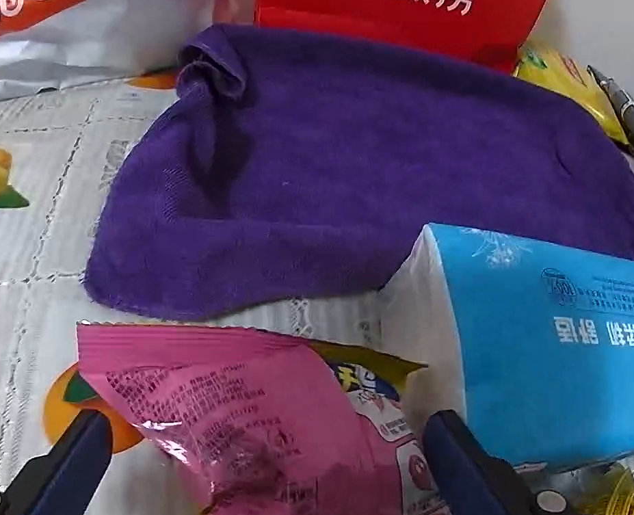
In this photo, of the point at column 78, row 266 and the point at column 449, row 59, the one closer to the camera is the point at column 78, row 266.
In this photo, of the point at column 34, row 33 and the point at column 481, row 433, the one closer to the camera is the point at column 481, row 433.
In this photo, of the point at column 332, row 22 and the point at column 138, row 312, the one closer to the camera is the point at column 138, row 312.
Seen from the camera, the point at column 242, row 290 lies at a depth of 6.2 in.
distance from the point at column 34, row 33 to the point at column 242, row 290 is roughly 9.3 in
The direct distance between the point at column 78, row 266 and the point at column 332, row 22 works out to 9.8 in.
